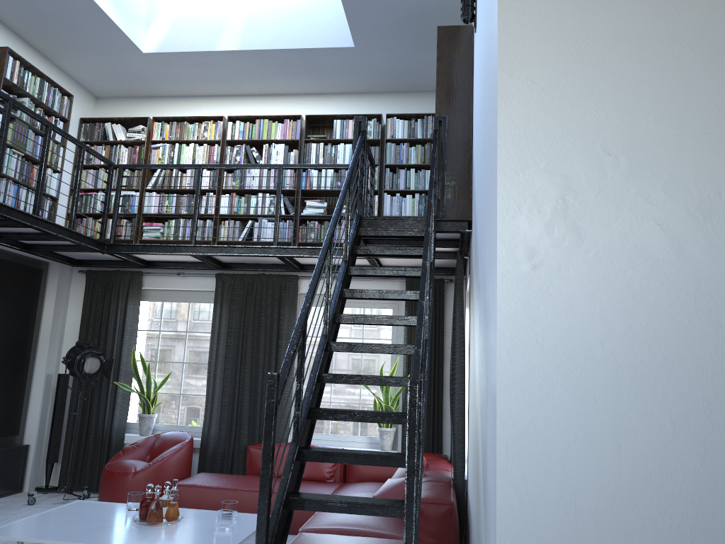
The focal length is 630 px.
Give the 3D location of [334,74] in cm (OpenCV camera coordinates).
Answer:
(-30, -187, 679)

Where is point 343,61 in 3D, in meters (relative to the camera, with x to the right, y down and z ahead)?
(-0.19, -1.92, 6.50)

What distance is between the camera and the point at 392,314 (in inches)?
267

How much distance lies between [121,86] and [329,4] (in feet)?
9.01

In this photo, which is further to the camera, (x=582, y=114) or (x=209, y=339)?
(x=209, y=339)

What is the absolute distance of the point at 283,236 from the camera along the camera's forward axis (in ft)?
22.1

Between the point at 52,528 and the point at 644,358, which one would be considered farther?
the point at 52,528

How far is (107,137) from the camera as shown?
7262mm

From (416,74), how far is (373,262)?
2129 millimetres

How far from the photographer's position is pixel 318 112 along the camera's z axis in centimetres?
725

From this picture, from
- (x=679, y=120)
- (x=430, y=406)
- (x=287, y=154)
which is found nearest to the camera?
(x=679, y=120)

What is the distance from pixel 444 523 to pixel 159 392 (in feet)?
13.4

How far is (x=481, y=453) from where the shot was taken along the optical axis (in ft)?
9.26

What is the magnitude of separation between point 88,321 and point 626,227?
6413 mm

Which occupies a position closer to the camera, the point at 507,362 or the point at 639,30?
the point at 507,362

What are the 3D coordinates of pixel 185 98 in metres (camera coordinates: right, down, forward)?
(-2.13, -1.78, 7.53)

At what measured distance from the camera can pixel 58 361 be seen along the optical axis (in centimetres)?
702

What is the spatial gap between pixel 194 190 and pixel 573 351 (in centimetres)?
574

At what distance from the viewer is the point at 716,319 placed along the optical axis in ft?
6.25

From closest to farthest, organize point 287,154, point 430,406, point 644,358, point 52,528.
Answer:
1. point 644,358
2. point 52,528
3. point 430,406
4. point 287,154

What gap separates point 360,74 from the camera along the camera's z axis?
6.76 metres

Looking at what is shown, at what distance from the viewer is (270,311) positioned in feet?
22.2

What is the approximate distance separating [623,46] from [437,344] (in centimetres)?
461
